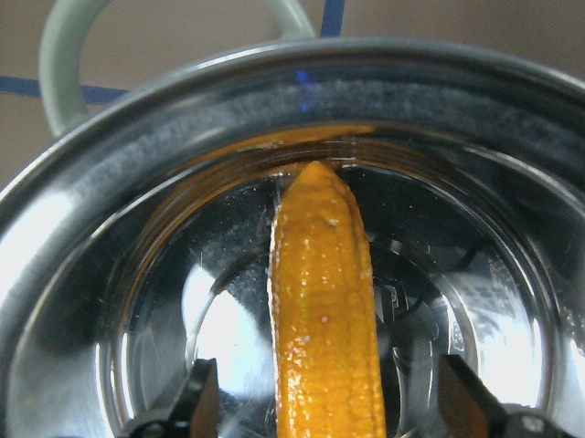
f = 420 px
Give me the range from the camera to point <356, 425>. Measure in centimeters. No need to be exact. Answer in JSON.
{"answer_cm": 16}
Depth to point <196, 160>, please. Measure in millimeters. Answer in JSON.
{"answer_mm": 111}
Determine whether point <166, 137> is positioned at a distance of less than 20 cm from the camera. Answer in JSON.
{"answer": true}
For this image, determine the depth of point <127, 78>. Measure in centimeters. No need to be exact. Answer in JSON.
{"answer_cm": 22}
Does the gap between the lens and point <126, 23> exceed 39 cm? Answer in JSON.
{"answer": false}
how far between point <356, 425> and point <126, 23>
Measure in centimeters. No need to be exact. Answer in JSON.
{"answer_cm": 22}
